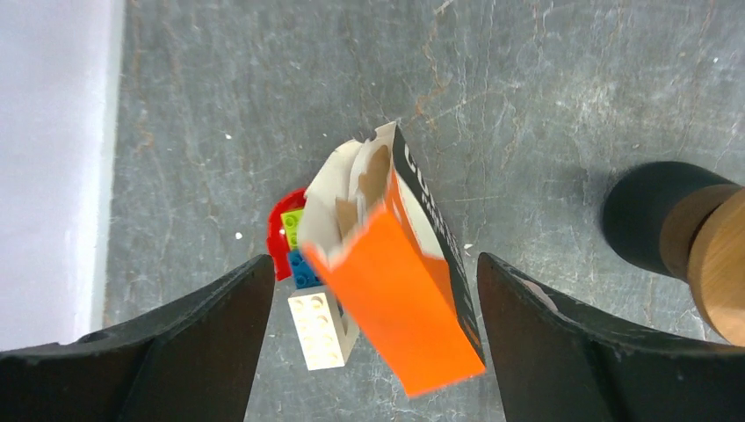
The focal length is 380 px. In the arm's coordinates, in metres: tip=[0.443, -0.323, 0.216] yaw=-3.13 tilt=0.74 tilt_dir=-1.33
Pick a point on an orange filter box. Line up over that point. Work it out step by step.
Orange filter box: pixel (384, 272)
Spot straight below the gripper: (420, 196)
Offset right in the picture ≈ -0.004 m
Offset up in the picture ≈ -0.021 m
Picture right, in the arm's axes = (cos(yaw), sin(yaw)) = (cos(-3.13), sin(-3.13)) = (-1.000, -0.012)
Picture up, in the arm's axes = (-sin(yaw), cos(yaw)) = (0.012, -1.000)
Move = offset right × picture right + offset up × picture up = -0.004 × (-1.000, -0.012) + (-0.021) × (0.012, -1.000) = (0.004, 0.021) m
Target = tip + move = (0.443, -0.323) + (0.004, 0.021) = (0.447, -0.302) m
Distance to move = √(0.004² + 0.021²) = 0.021 m
Lined up before the move (within 0.02 m)? 0.021 ≥ 0.02, so no
